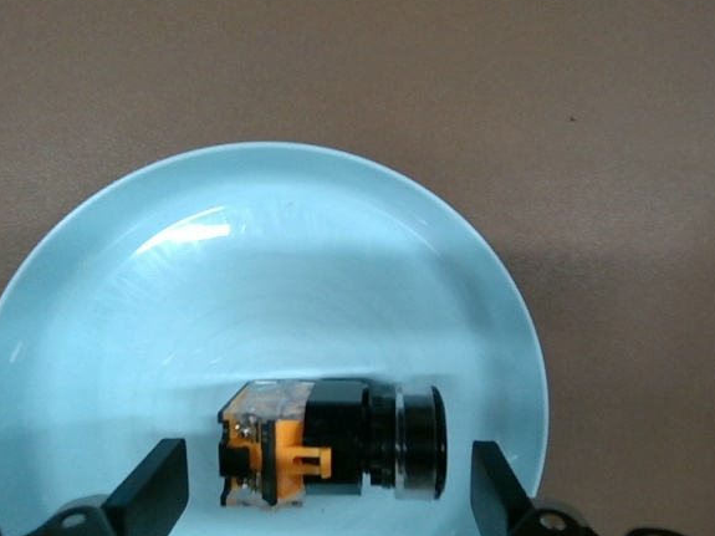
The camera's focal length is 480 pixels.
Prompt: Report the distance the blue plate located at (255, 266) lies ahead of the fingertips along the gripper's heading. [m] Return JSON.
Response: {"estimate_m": 0.006}

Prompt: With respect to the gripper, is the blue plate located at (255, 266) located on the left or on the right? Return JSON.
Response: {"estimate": "left"}

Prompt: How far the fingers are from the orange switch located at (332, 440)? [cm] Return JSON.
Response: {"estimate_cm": 3.0}

